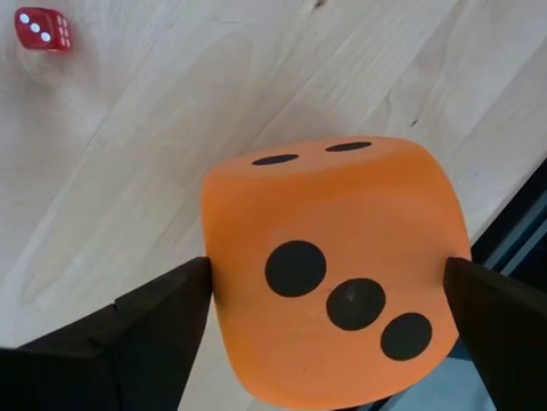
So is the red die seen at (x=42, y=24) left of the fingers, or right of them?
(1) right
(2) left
2
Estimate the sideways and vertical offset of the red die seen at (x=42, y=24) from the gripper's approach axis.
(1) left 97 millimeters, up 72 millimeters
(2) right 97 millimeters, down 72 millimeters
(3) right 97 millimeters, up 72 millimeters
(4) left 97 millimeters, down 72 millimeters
1
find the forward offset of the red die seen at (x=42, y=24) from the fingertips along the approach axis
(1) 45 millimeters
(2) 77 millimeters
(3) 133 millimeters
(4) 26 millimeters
1
